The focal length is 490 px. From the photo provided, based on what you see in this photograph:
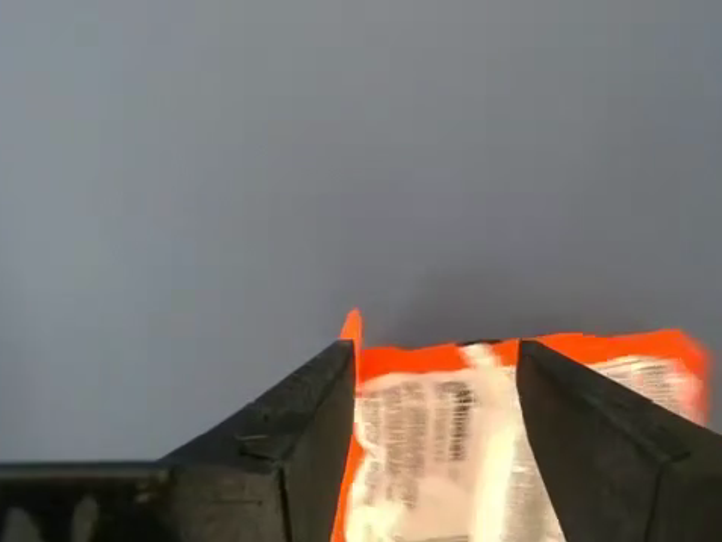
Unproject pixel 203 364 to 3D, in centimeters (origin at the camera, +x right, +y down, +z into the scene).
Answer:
(-4.9, 2.9, 15.8)

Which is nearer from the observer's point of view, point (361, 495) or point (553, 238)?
point (361, 495)

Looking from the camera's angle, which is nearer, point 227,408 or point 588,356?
point 588,356

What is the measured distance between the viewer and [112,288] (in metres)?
0.152

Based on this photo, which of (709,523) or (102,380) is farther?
(102,380)

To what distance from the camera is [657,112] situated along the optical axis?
0.521ft

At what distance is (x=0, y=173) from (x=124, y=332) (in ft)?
0.183

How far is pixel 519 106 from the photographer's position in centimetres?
15.4

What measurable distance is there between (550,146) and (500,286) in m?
0.049

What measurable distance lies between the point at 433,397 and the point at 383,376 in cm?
1.4

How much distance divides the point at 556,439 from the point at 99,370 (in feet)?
0.443

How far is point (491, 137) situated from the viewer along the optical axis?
155 mm

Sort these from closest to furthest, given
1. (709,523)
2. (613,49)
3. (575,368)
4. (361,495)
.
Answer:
(709,523) < (575,368) < (361,495) < (613,49)

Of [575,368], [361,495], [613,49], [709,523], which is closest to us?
[709,523]

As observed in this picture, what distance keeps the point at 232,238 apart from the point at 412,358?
6.6 centimetres

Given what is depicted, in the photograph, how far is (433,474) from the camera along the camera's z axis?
0.130m

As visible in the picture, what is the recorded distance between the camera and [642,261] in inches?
6.55

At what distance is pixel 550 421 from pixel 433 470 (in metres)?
0.053

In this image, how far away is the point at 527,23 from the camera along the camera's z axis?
15.1 cm

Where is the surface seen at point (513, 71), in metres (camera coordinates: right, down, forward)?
(0.049, -0.063, 0.153)

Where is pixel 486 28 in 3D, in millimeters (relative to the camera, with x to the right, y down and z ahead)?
(39, -75, 150)

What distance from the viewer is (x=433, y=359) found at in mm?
133

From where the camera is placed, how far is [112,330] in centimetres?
15.4
